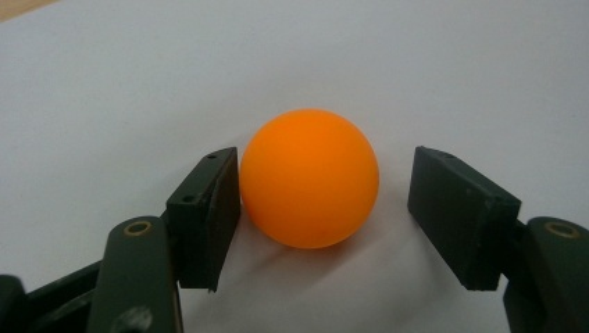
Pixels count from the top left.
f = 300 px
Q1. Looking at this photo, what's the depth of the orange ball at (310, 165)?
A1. Around 3.0 in

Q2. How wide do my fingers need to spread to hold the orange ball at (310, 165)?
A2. Around 1.4 in

